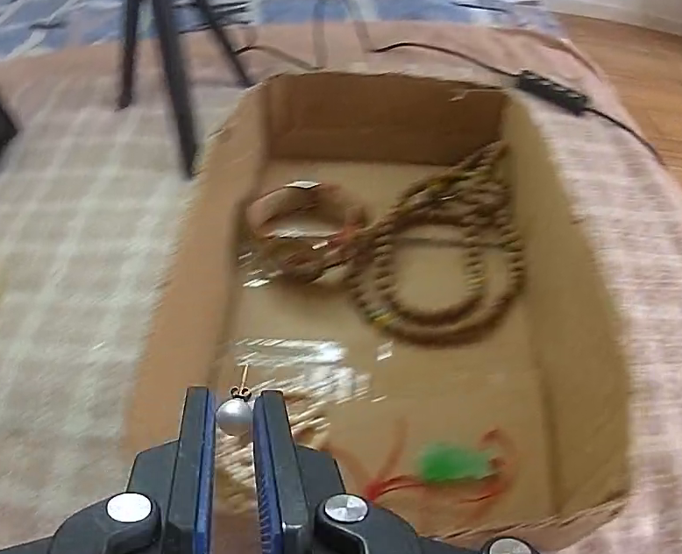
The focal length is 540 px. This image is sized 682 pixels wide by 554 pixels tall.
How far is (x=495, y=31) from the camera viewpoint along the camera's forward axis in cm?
54.3

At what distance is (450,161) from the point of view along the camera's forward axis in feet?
1.16

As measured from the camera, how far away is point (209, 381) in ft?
0.78

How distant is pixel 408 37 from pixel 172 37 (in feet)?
0.91

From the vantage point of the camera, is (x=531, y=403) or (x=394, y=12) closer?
(x=531, y=403)

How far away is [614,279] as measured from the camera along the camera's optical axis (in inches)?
11.49

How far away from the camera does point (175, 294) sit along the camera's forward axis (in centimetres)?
20.7

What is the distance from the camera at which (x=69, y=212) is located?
32.3 centimetres

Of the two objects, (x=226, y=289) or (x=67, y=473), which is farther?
(x=226, y=289)

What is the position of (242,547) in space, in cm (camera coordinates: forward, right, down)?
(19.1, -3.4, 10.7)

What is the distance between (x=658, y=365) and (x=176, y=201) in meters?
0.31

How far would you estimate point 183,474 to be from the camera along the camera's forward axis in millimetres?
87

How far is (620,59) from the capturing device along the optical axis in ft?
4.34

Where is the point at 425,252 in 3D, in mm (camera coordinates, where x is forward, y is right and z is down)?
(298, 47, -13)

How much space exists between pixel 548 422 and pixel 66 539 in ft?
0.69

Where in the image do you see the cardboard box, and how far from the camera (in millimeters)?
[173,301], 204 millimeters

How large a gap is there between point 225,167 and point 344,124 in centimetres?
9.8

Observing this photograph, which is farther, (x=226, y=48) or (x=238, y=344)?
(x=226, y=48)

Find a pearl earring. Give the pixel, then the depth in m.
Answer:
(234, 415), 0.119 m
